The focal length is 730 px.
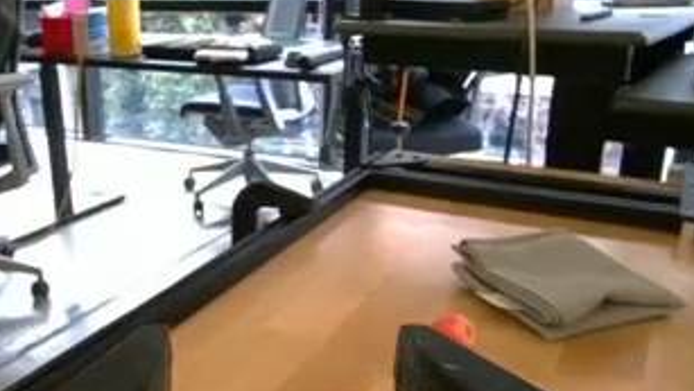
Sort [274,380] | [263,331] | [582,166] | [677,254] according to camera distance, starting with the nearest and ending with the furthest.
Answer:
[274,380] < [263,331] < [677,254] < [582,166]

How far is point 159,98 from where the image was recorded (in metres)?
3.51

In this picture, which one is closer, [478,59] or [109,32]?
[478,59]

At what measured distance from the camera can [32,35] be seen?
7.863 ft

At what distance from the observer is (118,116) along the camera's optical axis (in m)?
3.58

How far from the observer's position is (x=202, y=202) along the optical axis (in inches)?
124.58

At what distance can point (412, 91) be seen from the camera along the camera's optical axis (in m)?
2.67

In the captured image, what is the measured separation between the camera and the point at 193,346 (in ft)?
1.57

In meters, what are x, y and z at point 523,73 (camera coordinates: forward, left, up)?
(1.070, -0.235, 0.166)

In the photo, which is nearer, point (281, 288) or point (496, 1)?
point (281, 288)

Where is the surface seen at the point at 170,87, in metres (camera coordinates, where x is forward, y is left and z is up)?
(3.490, 0.857, 0.527)

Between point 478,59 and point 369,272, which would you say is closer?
point 369,272

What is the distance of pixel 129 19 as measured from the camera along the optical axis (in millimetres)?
2222

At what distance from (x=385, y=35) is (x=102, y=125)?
2.80 m

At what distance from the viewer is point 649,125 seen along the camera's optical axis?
100.1 cm

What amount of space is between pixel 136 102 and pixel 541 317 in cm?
329.3

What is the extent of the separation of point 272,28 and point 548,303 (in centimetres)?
225.6

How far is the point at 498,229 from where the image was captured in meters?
0.72

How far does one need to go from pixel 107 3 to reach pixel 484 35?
60.28 inches

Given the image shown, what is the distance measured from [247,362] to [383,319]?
114 mm

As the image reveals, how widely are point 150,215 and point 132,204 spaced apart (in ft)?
0.66

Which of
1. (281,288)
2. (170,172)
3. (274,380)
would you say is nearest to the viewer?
(274,380)

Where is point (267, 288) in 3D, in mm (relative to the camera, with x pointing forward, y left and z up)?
(575, 64, -73)
